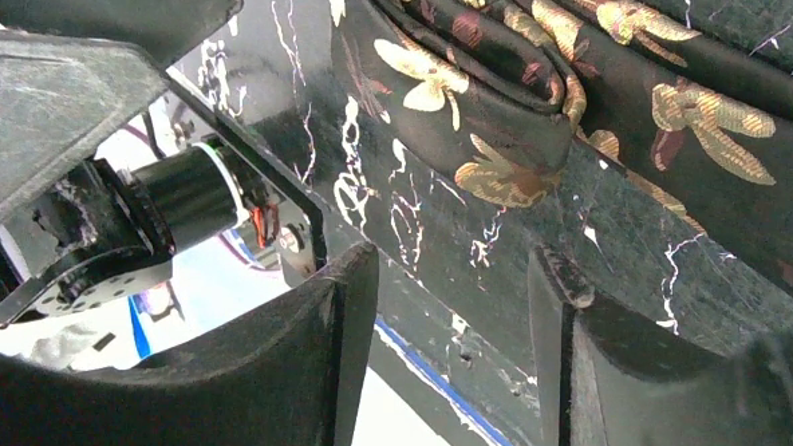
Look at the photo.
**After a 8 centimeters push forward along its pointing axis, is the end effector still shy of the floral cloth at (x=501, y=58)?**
no

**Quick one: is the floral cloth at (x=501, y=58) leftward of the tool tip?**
no

